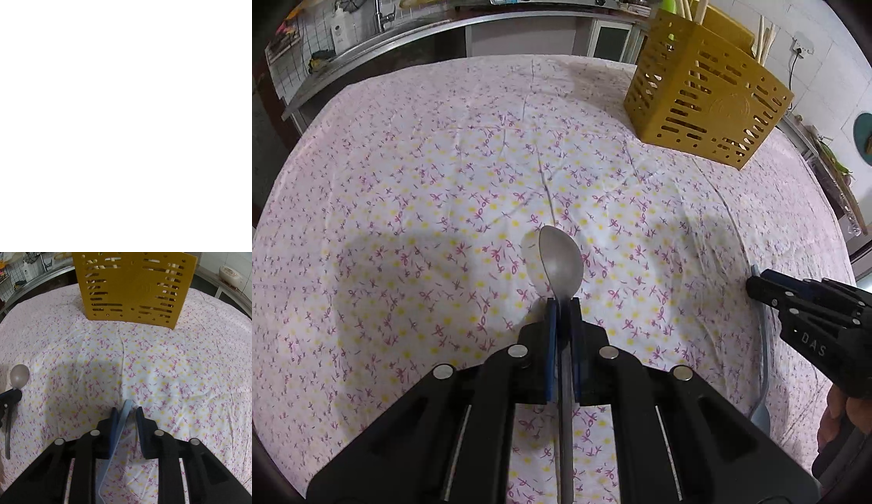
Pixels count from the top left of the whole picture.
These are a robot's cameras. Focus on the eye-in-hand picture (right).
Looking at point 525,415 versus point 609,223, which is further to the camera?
point 609,223

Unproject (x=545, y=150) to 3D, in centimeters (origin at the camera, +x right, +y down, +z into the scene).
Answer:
(-1.3, -7.3, 17.1)

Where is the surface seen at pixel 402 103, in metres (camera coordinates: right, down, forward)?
(-0.174, -0.157, 0.183)

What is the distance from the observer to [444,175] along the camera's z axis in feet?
0.482

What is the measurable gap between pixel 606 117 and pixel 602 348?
0.681 feet

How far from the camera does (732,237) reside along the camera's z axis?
0.169 m

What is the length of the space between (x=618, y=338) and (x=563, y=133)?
0.158 metres

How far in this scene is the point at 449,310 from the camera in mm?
111

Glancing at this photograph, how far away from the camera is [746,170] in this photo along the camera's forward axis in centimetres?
22.9

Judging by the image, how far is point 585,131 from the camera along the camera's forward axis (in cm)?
18.9

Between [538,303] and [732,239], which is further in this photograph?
[732,239]

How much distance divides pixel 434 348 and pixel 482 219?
0.078m

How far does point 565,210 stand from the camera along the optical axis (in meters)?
0.151

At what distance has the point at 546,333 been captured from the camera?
87mm

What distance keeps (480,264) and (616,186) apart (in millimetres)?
109

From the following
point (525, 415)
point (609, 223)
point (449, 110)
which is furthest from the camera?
point (449, 110)

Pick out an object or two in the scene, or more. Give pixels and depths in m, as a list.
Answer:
- metal spoon (559,254): 0.134 m

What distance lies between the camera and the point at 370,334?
0.095 m
